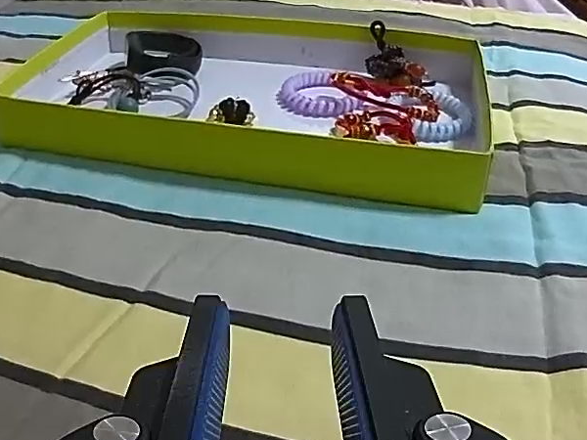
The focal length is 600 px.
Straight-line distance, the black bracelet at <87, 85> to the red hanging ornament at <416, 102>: twenty-one centimetres.
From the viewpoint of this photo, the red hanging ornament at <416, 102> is thirty-six centimetres away.
